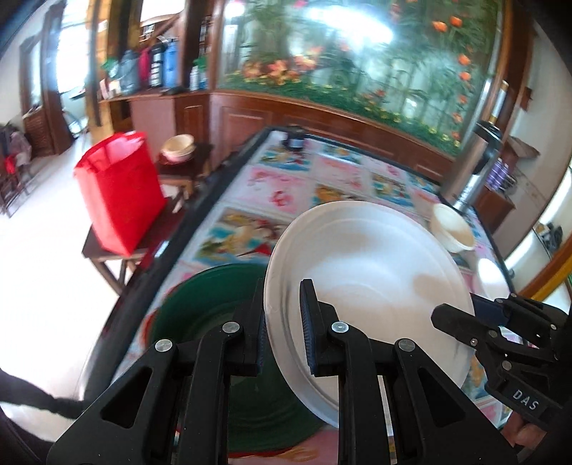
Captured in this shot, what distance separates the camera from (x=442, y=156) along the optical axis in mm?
1107

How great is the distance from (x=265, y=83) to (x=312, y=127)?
40.4cm

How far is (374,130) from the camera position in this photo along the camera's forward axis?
1134mm

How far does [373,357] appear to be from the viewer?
0.061 m

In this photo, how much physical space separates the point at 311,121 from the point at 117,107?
1616mm

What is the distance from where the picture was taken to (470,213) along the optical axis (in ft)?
1.856

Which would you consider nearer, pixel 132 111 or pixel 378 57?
pixel 378 57

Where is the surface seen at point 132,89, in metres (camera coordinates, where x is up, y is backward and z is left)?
(1.026, -1.035, 1.076)

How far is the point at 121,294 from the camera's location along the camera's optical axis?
9.18 inches

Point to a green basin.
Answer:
[214,322]

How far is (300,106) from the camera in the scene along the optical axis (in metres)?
1.134

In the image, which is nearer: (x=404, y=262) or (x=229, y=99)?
(x=404, y=262)

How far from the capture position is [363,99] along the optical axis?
3.577 ft

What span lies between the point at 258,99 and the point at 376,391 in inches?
55.09

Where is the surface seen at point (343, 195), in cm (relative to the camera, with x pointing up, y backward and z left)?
(8.4, -46.1, -13.0)

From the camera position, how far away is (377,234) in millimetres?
159

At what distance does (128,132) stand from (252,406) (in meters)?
2.127

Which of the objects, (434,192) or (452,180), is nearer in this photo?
(452,180)
